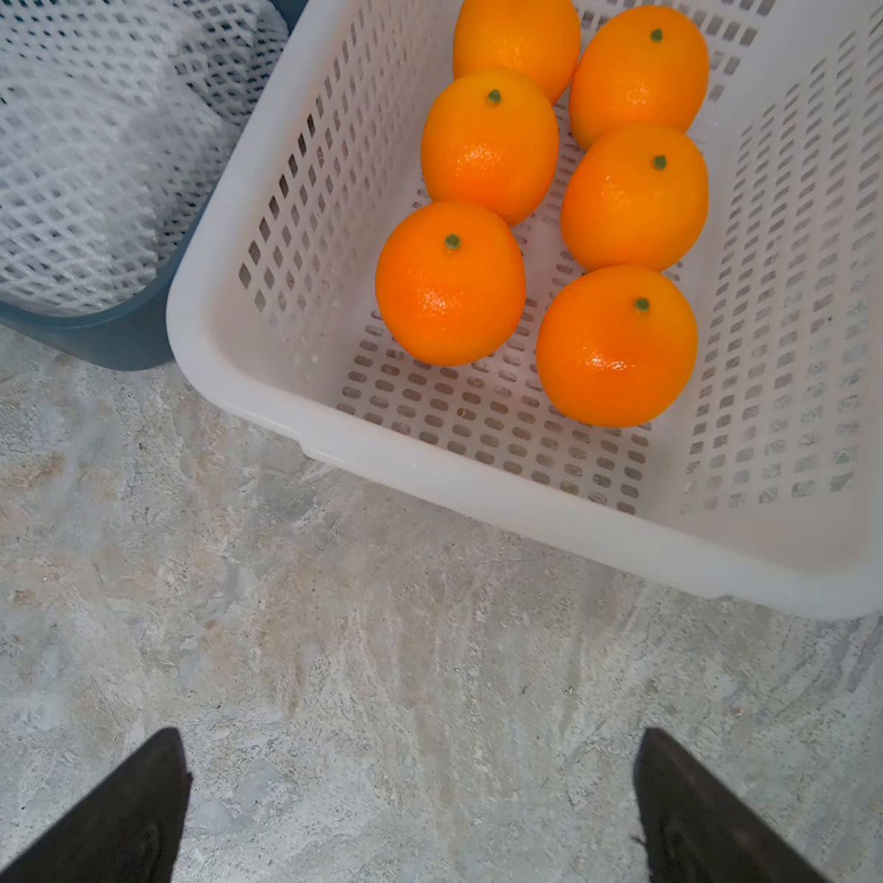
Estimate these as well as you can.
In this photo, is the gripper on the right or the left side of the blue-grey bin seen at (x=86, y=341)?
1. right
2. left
1
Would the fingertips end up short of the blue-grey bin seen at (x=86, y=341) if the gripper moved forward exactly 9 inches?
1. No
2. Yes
1
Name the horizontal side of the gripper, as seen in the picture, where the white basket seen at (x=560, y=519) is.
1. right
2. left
1
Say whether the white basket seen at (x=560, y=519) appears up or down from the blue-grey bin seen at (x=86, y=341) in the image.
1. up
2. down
2
